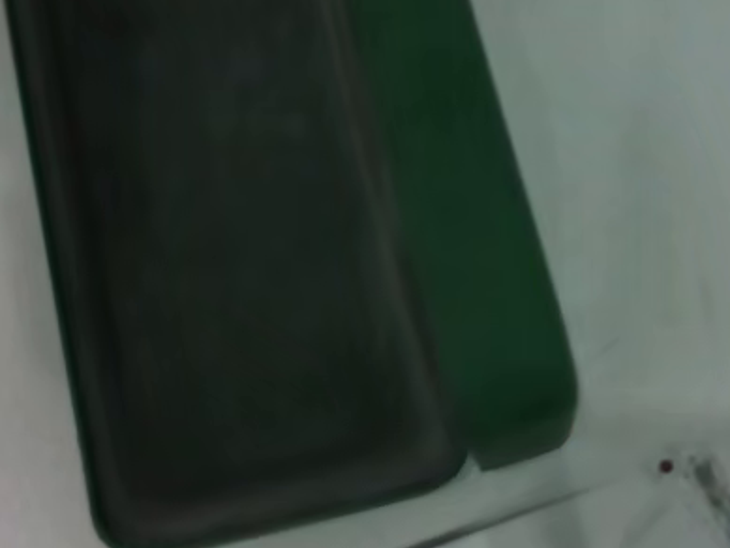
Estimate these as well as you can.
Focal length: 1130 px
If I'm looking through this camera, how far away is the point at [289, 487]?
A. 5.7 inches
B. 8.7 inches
B. 8.7 inches
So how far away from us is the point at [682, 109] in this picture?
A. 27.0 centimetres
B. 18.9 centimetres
A. 27.0 centimetres
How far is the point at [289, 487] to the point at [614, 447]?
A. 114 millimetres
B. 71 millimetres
B. 71 millimetres
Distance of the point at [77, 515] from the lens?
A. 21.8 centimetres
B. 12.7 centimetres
A. 21.8 centimetres
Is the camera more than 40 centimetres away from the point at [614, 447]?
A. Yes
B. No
B. No
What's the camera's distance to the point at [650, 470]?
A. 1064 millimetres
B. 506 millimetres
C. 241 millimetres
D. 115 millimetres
C. 241 millimetres
